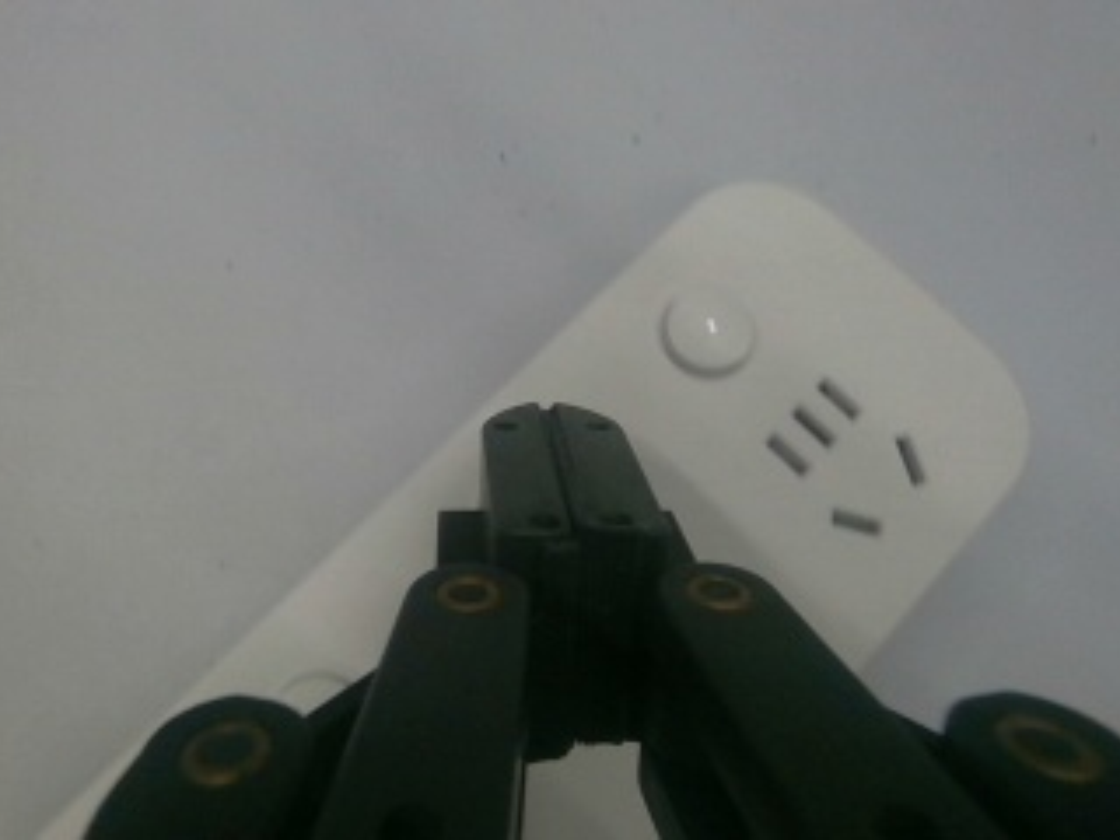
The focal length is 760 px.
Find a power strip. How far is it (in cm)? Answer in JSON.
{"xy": [813, 407], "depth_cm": 12.1}
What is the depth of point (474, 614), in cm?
6.7
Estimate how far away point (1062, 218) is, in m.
0.164
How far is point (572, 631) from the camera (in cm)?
7.4
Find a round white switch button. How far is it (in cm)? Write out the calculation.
Position in the image: (705, 320)
Edge pixels: (673, 299), (738, 363)
Span in the image = √((738 - 673)² + (363 - 299)²) = 91 px
Real span ≈ 1.4 cm
Depth = focal length · real span / span in the image = 760 · 1.4 / 91 = 11.7 cm
